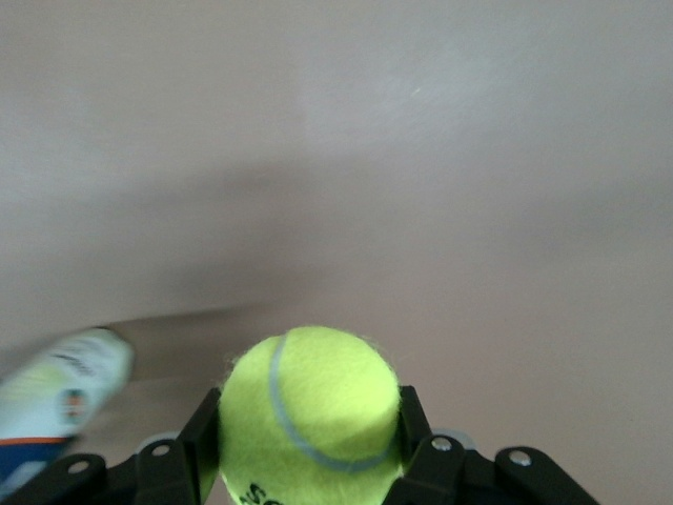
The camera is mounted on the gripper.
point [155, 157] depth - 397 millimeters
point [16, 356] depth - 450 millimeters
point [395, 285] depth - 437 millimeters
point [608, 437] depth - 495 millimeters
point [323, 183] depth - 407 millimeters
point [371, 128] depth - 395 millimeters
